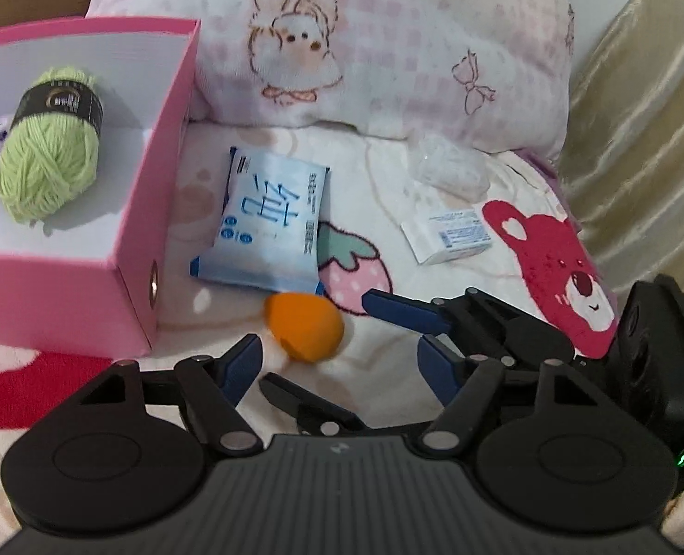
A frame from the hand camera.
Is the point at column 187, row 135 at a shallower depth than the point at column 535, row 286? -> yes
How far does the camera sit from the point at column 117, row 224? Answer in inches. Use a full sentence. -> The point at column 117, row 224 has a depth from the camera of 7.9 in.
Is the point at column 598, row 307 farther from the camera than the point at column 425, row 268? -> yes
